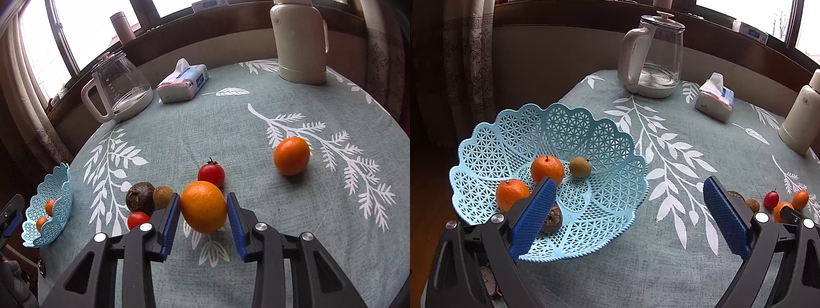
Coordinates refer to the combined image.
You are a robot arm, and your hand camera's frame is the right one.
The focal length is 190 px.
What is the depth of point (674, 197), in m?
0.237
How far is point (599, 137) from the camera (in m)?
0.262
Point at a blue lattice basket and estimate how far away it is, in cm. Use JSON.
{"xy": [599, 136], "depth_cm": 26.2}
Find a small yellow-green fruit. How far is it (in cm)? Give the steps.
Position in the image: (580, 167)
Opposite edges: (568, 167), (592, 168)
Apparent size = √((592 - 568)² + (168 - 167)²) = 24 px
Physical size ≈ 2.9 cm
Depth = focal length × physical size / apparent size = 190 × 2.9 / 24 = 23.0 cm
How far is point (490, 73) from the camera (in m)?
0.686
